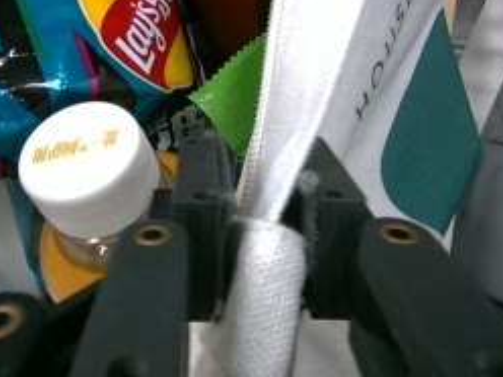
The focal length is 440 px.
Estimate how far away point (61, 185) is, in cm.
9.5
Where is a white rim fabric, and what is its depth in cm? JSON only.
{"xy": [331, 43], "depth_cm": 8.6}
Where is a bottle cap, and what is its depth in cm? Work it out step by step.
Position in the image: (88, 165)
Edge pixels: (37, 205), (145, 133)
Size in the image = sqrt((145 - 37)^2 + (205 - 133)^2) = 130 px
Actual size: about 2.8 cm
Depth = focal length * actual size / size in the image = 440 * 2.8 / 130 = 9.5 cm
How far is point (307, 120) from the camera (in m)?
0.09
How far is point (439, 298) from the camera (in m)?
0.06
